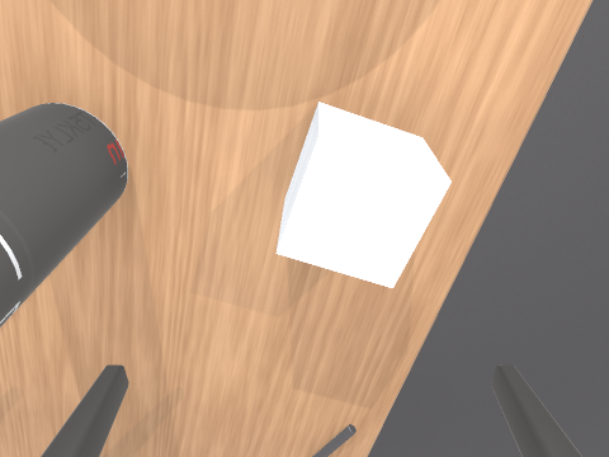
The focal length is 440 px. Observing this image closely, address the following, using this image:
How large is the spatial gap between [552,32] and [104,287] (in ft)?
0.798

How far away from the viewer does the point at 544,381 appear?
144.7 centimetres

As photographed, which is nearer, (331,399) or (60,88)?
(60,88)

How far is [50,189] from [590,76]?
114.7 centimetres

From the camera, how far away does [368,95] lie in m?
0.185

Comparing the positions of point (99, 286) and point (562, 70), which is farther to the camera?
point (562, 70)

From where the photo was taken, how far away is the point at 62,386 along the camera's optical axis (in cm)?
28.1

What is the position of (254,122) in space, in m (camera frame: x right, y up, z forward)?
(-0.022, 0.047, 0.192)

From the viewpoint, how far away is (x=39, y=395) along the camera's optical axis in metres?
0.286

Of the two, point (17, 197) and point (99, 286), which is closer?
point (17, 197)

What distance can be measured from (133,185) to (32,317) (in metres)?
0.114

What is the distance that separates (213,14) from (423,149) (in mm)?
98

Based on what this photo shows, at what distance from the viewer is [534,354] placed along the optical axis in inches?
54.75

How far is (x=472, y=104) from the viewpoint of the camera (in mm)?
185

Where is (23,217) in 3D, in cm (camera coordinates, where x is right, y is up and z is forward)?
(-8.5, 0.3, 13.1)

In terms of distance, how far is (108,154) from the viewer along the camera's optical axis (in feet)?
0.600

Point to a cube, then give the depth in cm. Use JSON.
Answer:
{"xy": [359, 197], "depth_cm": 15.5}

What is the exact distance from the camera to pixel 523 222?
116.2cm
